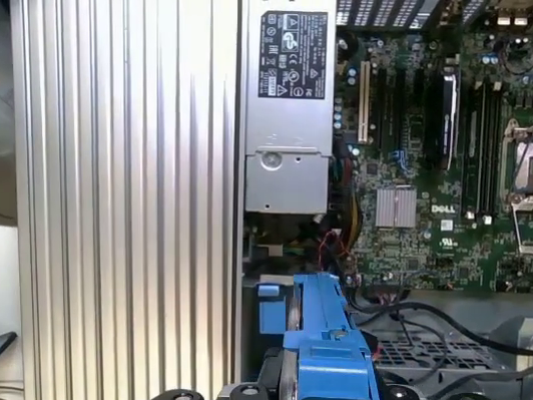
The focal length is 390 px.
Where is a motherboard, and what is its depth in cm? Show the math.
Location: (478, 147)
Endpoints: (469, 33), (469, 290)
Apparent size = 290 - 33 = 257 px
Real size ≈ 28.8 cm
Distance from the camera = focal length * real size / apparent size = 390 * 28.8 / 257 = 43.7 cm
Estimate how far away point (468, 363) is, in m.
0.394
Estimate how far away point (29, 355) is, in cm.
49.9
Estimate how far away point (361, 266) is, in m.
0.454
